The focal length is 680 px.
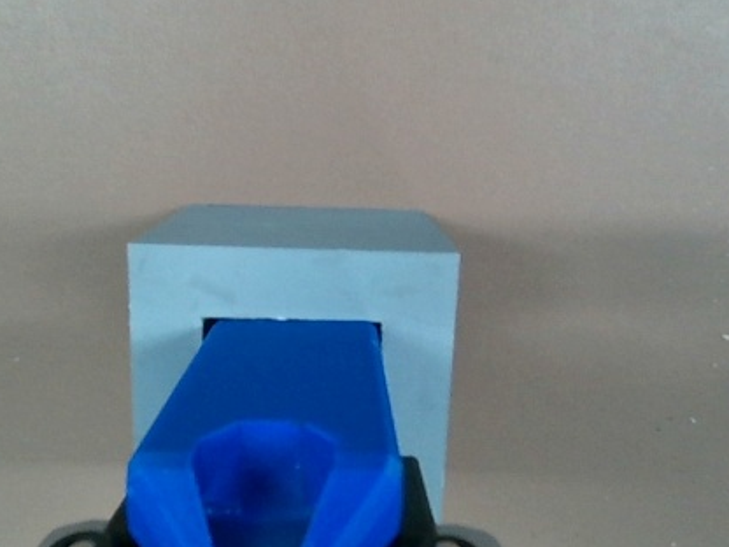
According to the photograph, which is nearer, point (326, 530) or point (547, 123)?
point (326, 530)

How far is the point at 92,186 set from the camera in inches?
9.89

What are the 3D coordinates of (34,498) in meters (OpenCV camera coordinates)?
(-0.139, 0.095, 0.281)

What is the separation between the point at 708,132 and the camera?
0.258m

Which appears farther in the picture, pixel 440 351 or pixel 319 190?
pixel 319 190

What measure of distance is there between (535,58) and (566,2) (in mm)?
23

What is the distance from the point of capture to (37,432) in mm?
274

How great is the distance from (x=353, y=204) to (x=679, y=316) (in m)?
0.138

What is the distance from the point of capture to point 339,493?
0.365 ft

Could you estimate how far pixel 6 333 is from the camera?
263mm

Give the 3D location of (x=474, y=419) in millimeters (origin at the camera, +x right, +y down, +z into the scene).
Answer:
(45, 60, 282)

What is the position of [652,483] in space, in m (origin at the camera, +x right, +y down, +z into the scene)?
(0.122, 0.088, 0.293)

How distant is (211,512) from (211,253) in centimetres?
7.8

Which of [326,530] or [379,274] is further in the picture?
[379,274]

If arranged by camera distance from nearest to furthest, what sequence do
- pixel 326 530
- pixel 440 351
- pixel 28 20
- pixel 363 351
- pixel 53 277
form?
pixel 326 530, pixel 363 351, pixel 440 351, pixel 28 20, pixel 53 277

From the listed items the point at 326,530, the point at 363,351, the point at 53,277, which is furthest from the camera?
the point at 53,277

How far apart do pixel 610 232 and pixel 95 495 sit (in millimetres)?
236

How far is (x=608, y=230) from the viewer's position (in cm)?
26.6

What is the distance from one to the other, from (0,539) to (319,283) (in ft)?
0.684

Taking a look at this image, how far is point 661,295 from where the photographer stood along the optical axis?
273 millimetres

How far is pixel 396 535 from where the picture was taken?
0.116 m

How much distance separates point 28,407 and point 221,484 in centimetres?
18.8

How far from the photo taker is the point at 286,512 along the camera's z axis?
0.121 meters
